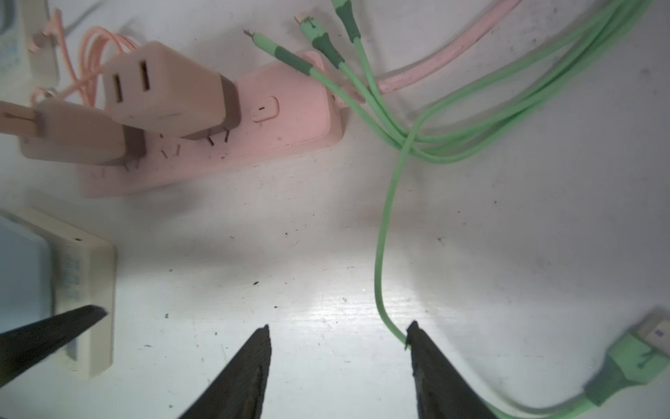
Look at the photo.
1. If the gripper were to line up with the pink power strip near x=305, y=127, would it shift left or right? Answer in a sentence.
Aligning the TCP with the pink power strip near x=305, y=127 requires a shift to the left.
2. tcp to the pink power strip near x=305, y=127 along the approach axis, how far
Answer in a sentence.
Projected onto the approach axis, the distance from the fingertips to the pink power strip near x=305, y=127 comes to 70 mm.
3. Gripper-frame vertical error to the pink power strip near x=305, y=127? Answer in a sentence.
The up/down move of the end effector in its own frame that lines it up with the pink power strip near x=305, y=127 is 67 mm up.
